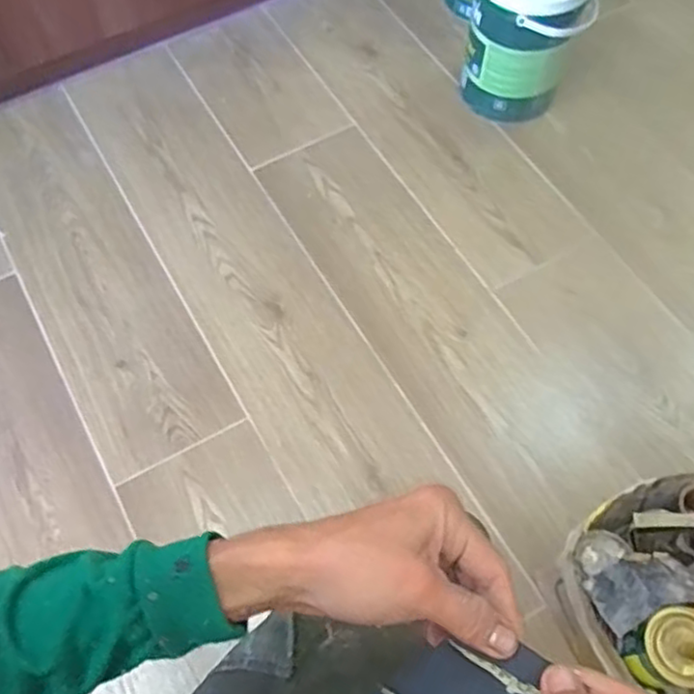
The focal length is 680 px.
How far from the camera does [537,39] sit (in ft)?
3.505

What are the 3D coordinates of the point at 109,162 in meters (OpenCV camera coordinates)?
(-0.395, -0.302, 1.149)

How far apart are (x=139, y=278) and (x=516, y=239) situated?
579mm

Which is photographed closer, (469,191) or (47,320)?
(47,320)

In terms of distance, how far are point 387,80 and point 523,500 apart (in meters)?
0.778

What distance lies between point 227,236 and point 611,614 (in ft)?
2.483

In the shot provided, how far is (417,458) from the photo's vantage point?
0.898 m

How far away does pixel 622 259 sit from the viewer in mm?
1032

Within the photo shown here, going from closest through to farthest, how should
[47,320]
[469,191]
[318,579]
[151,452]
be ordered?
[318,579], [151,452], [47,320], [469,191]

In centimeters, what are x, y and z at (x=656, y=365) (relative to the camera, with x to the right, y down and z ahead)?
(42.0, 2.8, 93.0)

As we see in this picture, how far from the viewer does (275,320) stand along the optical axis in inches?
39.57

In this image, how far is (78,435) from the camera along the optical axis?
0.920 m

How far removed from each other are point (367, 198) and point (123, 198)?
0.394 metres

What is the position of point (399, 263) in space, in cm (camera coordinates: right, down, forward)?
(7.8, -12.5, 105.1)

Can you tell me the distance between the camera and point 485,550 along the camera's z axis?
1.091 ft

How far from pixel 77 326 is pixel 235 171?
0.361 meters

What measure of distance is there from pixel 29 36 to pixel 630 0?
3.511 ft

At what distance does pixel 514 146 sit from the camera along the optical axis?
116.0cm

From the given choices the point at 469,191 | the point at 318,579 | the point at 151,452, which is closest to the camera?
the point at 318,579

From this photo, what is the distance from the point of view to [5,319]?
3.292ft

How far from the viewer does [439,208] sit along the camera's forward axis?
3.584 feet

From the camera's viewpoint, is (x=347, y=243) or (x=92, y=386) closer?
(x=92, y=386)

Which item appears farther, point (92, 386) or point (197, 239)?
point (197, 239)
